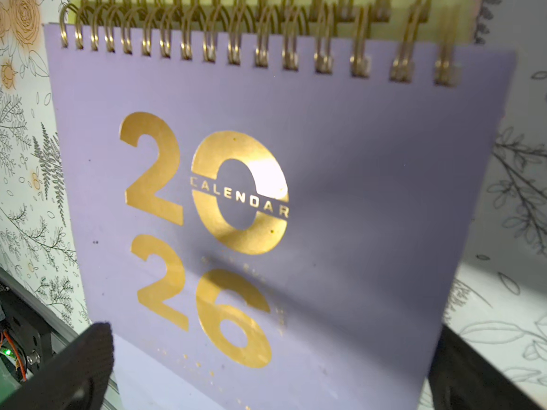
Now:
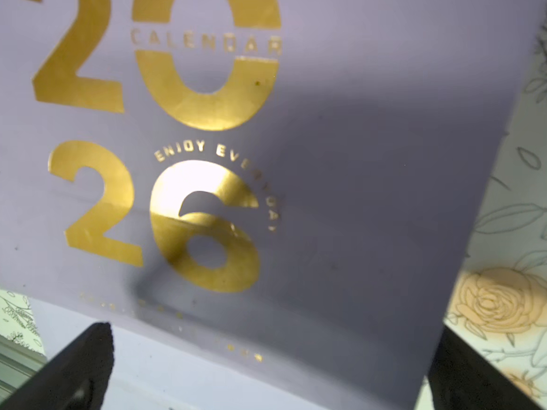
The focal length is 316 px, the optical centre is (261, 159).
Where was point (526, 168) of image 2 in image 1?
[507, 292]
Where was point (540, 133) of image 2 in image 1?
[519, 264]
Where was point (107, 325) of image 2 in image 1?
on the gripper
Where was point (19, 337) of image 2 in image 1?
hidden
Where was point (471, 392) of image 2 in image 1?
on the gripper
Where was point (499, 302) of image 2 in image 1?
hidden
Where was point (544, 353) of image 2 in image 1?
out of view
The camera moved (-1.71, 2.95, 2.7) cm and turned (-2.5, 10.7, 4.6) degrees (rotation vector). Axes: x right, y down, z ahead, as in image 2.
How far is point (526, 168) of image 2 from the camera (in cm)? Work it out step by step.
Match in image 1: (507, 292)
Lens distortion: small, but non-square pixels can throw off triangulation
Depth by eye ≈ 10.1 cm
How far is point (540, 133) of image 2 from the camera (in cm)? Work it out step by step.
Match in image 1: (519, 264)
Lens distortion: small, but non-square pixels can throw off triangulation
Depth by eye ≈ 9.7 cm
